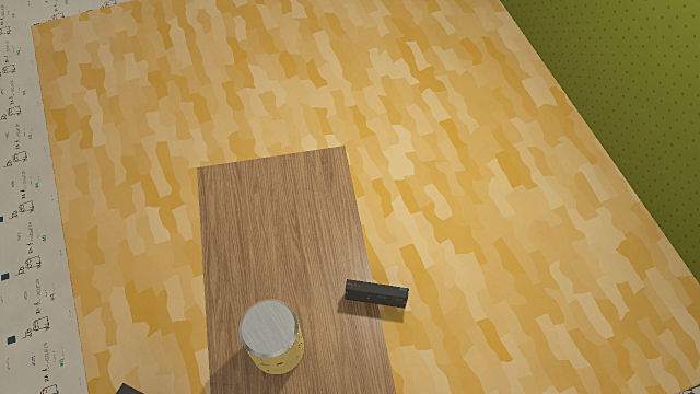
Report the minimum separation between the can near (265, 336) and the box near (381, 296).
8.1 centimetres
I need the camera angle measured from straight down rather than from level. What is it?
28°
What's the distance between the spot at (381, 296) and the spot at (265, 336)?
18.0 centimetres
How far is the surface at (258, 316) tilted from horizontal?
0°
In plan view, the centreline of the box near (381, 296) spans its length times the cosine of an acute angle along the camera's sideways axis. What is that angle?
9°
